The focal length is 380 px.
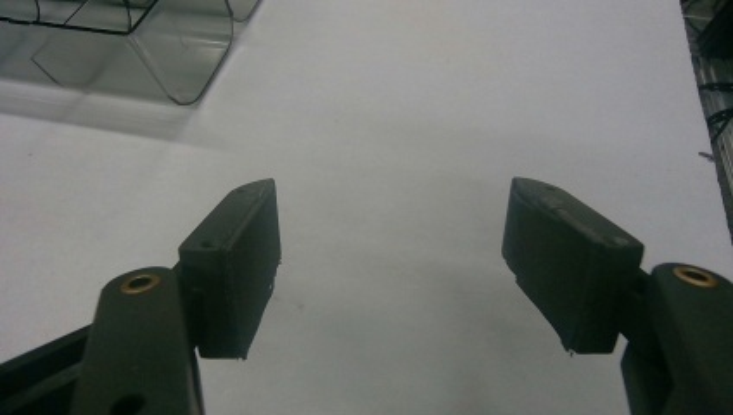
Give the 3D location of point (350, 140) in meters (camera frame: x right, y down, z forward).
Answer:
(-0.007, -0.028, 0.158)

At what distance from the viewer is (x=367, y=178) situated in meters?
0.149

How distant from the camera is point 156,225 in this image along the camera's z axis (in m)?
0.144

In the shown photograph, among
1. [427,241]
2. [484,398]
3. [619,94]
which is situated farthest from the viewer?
[619,94]

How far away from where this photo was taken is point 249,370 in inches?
4.60

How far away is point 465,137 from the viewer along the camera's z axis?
15.6 cm

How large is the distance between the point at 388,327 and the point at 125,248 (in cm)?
10.2

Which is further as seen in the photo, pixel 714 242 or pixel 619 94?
pixel 619 94

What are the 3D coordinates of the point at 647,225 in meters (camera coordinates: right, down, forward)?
(0.099, 0.007, 0.132)

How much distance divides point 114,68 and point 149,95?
30mm

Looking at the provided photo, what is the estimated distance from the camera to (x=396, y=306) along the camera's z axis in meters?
0.124

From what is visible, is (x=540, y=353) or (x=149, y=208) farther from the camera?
(x=149, y=208)

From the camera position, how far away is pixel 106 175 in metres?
0.157

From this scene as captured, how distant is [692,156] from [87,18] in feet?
0.987

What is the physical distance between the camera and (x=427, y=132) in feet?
0.519

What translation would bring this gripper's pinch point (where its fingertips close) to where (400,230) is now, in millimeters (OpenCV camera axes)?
(4, 2, 25)

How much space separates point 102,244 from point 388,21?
0.166 m

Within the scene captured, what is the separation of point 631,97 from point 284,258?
0.523 feet

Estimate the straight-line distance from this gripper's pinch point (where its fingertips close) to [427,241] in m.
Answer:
0.026

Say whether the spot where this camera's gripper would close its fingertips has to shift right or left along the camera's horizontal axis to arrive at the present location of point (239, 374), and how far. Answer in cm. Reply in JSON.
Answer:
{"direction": "left", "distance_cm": 4.8}

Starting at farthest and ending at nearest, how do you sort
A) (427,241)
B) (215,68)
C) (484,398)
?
(215,68)
(427,241)
(484,398)

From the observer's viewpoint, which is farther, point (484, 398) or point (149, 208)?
point (149, 208)

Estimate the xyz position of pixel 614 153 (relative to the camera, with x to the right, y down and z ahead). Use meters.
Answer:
(0.098, -0.021, 0.147)

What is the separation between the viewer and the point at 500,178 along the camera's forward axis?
0.475 feet

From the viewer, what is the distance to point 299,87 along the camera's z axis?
175 millimetres

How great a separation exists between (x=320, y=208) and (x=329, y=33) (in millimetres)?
102

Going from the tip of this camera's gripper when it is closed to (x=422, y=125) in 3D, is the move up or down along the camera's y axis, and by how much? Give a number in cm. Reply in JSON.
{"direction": "up", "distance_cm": 4.1}
